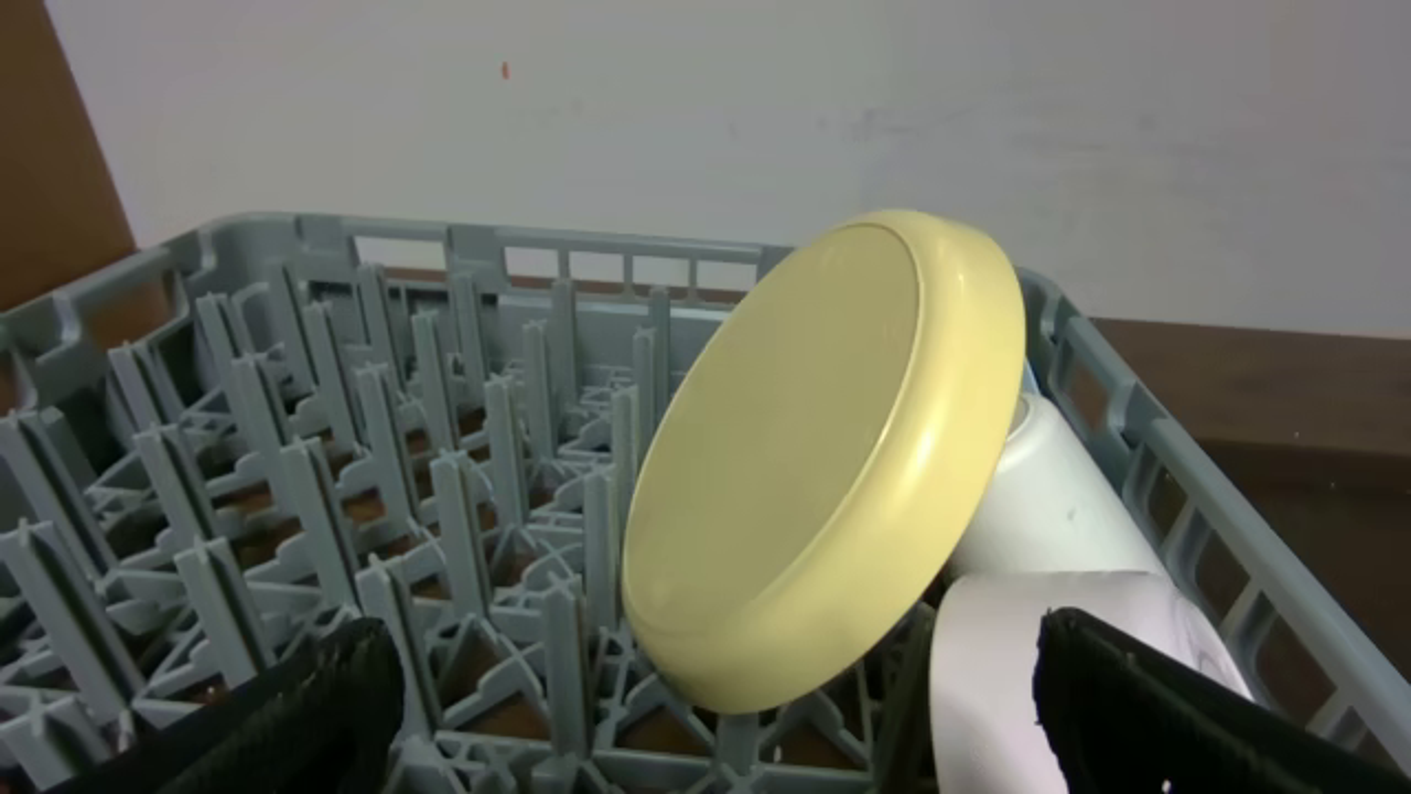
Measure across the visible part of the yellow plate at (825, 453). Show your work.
Physical span ≈ 15.8 cm
Edge pixels: (691, 697), (950, 223)
Span in the image = √((950 − 691)² + (697 − 223)²) = 540 px
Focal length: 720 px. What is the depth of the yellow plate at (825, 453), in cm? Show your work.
Depth = focal length × physical span / span in the image = 720 × 15.8 / 540 = 21.1 cm
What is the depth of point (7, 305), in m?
0.535
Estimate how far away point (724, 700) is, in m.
0.200
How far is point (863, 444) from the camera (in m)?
0.180
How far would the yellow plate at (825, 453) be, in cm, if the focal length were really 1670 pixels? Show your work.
Depth = focal length × physical span / span in the image = 1670 × 15.8 / 540 = 48.9 cm
